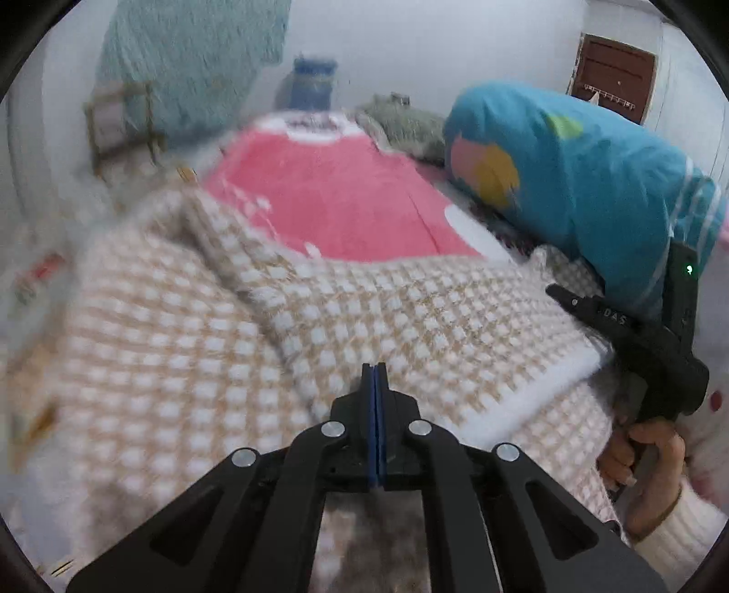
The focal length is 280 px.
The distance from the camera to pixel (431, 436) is 7.3 cm.
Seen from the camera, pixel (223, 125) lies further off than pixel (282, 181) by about 109.4 cm.
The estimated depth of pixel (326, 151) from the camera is 36.5 cm.
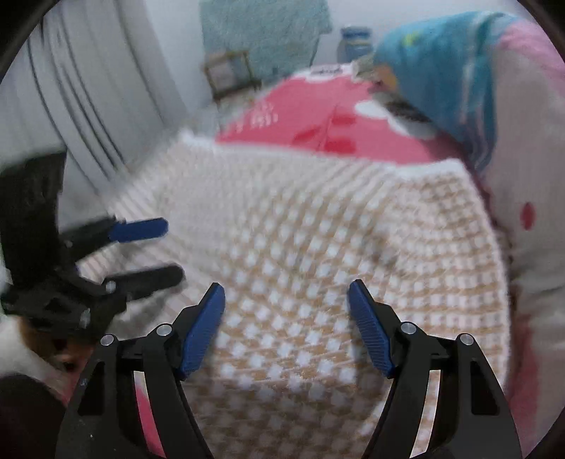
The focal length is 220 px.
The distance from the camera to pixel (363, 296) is 9.6 cm.
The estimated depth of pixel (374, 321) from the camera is 7.9 cm.
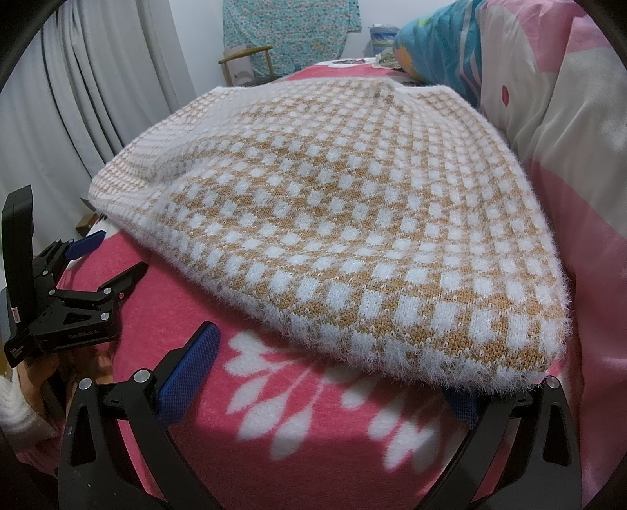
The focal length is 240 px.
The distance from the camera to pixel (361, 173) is 11.5 cm.
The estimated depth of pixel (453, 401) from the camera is 6.5 cm.
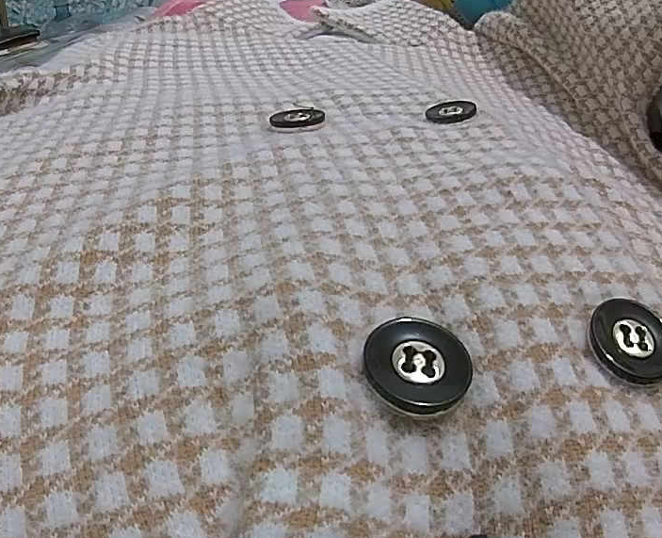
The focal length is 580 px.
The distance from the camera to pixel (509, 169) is 22.8 cm.
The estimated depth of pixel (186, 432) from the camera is 11.9 cm.
